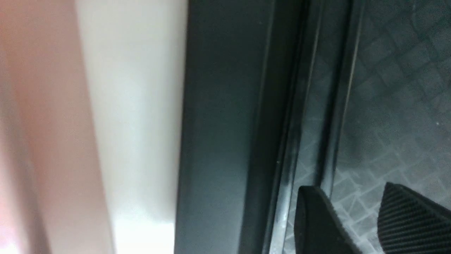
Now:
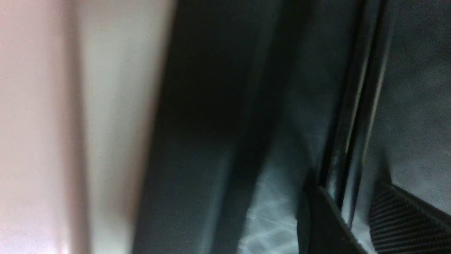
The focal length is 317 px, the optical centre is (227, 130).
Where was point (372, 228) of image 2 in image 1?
on the gripper
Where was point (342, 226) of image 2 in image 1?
on the gripper
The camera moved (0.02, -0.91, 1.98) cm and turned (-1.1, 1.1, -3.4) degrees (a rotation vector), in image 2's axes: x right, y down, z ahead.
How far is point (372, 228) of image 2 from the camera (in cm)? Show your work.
Match in image 1: it moves with the camera, so can't triangulate
Depth by eye ≈ 11.9 cm
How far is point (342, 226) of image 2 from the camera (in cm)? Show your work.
Match in image 1: it moves with the camera, so can't triangulate
Depth by eye ≈ 8.6 cm
